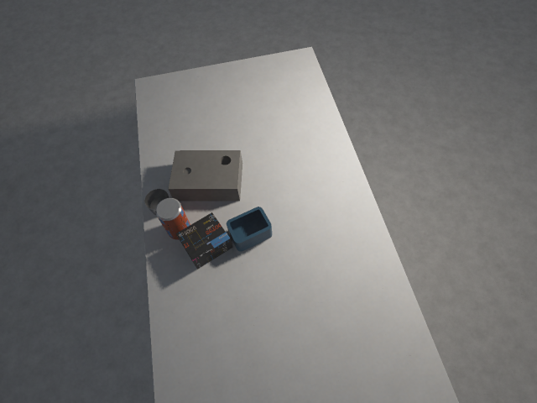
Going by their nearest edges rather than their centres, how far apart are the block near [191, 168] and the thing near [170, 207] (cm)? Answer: 6.0
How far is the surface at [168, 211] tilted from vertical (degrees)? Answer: 90
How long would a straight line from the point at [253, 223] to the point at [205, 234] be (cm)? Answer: 14.1
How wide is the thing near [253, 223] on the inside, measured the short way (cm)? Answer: 5.9
